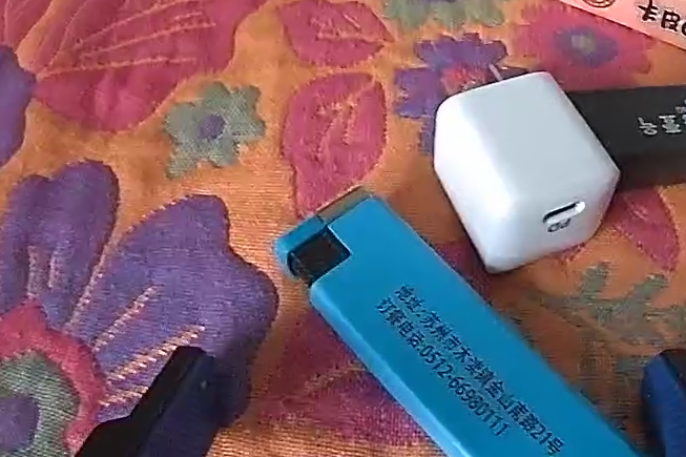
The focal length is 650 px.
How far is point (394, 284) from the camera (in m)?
0.117
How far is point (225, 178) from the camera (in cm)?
14.4
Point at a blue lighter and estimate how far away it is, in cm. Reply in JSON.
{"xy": [466, 376], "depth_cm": 10.7}
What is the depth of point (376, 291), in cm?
11.6
